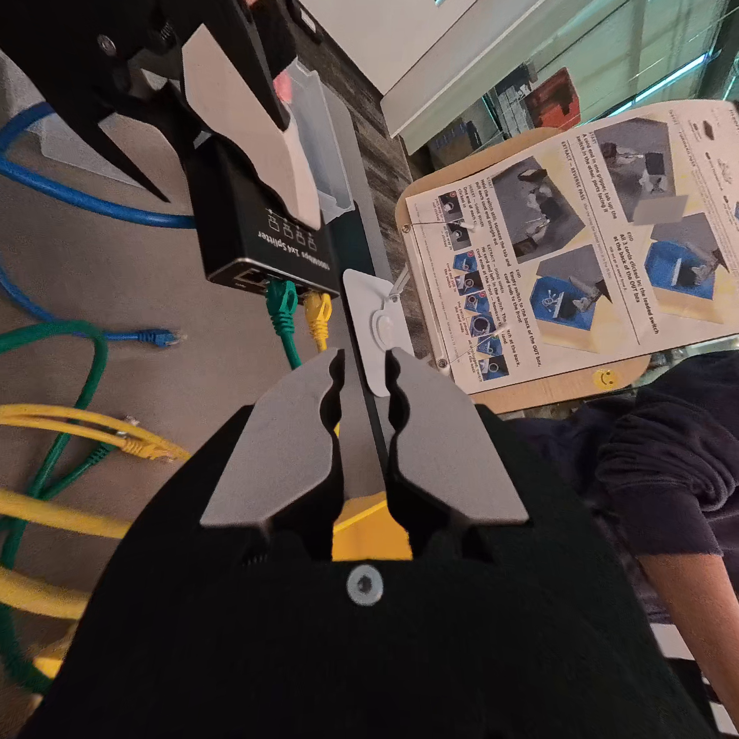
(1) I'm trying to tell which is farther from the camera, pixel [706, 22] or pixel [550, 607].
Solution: Pixel [706, 22].
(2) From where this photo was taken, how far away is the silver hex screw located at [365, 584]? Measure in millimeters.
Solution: 53 millimeters.
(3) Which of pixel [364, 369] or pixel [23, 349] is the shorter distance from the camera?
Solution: Pixel [23, 349].
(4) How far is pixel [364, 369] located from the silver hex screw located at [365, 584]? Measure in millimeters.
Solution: 440 millimeters.
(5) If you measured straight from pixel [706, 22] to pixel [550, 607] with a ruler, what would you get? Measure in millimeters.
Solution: 5842 millimeters.
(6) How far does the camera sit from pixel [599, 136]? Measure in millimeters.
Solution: 369 millimeters.
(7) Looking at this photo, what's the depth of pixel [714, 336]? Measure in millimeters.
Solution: 329 millimeters.
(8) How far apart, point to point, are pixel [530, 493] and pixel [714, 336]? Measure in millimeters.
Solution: 425 millimeters.
